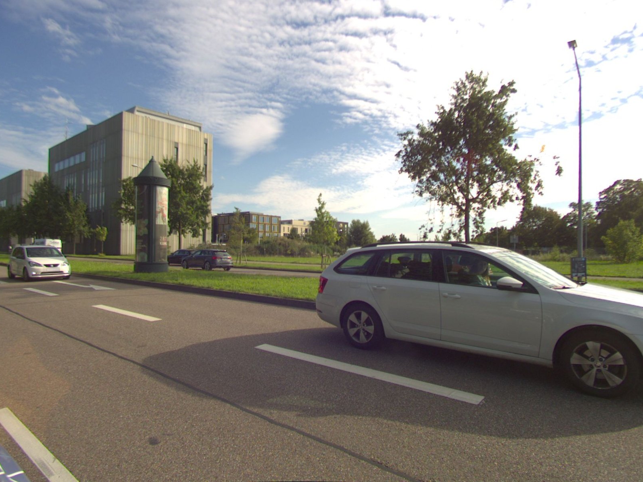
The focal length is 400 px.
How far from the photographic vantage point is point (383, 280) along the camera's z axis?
5436mm

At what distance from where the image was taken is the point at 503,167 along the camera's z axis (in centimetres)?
2094

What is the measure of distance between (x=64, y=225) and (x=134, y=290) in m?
57.4

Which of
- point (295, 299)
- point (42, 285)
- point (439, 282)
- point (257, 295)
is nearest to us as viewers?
point (439, 282)

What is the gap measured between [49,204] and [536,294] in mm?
79411

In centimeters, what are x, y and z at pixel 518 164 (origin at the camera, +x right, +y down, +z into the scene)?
(954, -360, 2000)

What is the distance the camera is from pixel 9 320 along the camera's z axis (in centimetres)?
780

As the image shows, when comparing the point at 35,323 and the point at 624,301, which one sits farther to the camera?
the point at 35,323

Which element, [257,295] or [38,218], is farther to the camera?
[38,218]

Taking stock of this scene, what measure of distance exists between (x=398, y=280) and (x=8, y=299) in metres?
11.4

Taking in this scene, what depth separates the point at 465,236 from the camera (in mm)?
25109

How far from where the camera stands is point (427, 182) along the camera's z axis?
927 inches

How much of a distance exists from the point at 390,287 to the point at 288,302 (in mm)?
4594

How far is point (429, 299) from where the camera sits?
4.90 metres

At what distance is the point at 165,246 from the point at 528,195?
17.5 meters

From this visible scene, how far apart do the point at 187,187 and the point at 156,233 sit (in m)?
23.4

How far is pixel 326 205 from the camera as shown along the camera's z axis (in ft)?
94.4

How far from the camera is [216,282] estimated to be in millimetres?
13833

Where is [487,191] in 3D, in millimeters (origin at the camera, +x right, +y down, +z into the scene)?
(9175, -2679, 22767)

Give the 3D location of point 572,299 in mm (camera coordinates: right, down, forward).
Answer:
(2503, 566, 4147)

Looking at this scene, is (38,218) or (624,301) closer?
(624,301)

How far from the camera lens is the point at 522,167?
2084 centimetres

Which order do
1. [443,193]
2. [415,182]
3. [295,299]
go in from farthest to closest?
[415,182]
[443,193]
[295,299]
